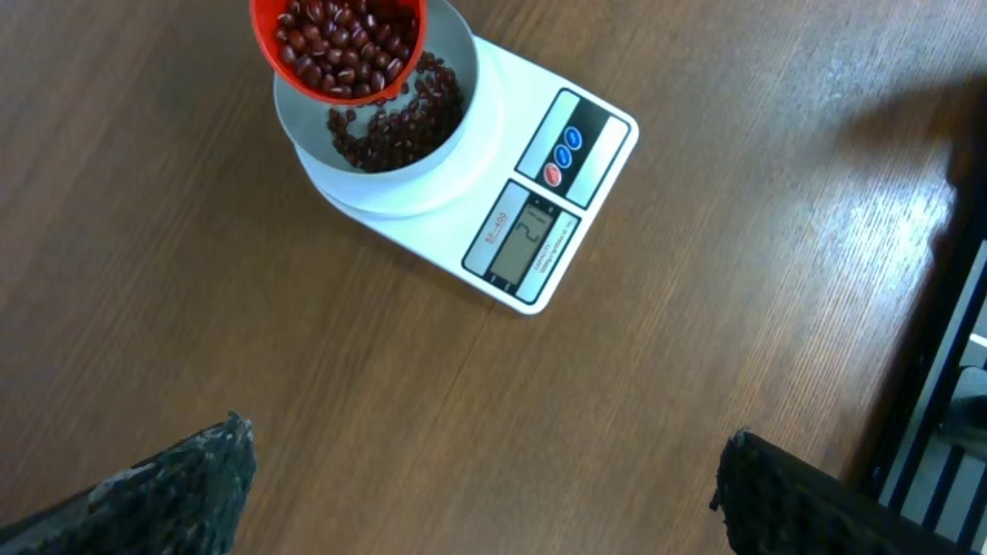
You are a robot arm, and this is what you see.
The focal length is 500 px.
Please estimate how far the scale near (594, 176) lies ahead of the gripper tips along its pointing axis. 26.4 centimetres
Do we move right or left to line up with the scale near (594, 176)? Right
